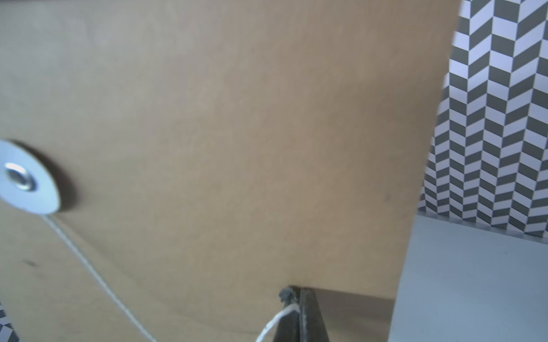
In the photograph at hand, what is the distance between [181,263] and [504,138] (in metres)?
0.478

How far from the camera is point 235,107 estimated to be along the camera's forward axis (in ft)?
0.207

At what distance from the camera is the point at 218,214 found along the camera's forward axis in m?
0.082

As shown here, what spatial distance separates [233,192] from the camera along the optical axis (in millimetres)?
77

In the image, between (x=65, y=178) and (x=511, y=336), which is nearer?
(x=65, y=178)

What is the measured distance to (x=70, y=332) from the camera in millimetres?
154

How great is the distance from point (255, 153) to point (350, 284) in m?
0.061

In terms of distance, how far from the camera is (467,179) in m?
0.402

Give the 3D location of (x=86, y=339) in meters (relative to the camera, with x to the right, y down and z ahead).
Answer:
(-0.129, 0.108, 0.153)

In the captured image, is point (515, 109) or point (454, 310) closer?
point (515, 109)

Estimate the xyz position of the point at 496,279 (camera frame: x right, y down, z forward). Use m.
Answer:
(0.386, 0.176, 0.355)

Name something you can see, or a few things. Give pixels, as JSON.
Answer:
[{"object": "string", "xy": [267, 326]}, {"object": "white disc", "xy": [14, 176]}]

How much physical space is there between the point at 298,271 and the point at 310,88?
65mm

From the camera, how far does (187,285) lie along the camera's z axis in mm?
104

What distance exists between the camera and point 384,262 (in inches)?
3.04

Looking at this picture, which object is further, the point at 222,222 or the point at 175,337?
the point at 175,337

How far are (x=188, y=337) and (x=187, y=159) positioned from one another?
106 mm

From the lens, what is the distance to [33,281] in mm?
134
